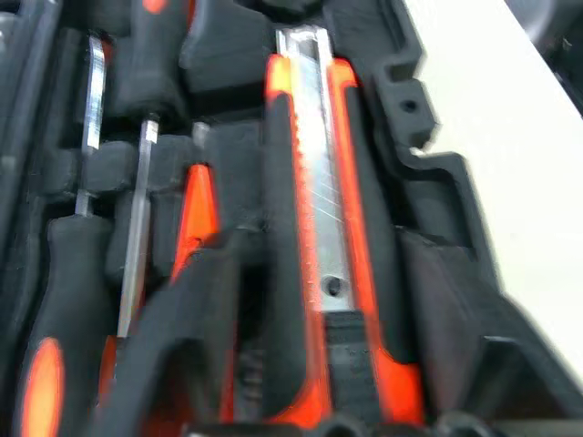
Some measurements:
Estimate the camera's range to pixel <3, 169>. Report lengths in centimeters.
approximately 12.1 cm

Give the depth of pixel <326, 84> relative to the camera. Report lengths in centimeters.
approximately 12.9 cm

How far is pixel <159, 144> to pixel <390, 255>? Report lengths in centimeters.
approximately 8.5 cm

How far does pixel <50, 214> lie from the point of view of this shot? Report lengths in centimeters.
approximately 12.1 cm

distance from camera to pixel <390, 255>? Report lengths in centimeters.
approximately 10.0 cm

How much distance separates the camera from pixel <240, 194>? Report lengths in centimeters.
approximately 11.3 cm

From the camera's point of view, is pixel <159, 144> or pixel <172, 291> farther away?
pixel <159, 144>

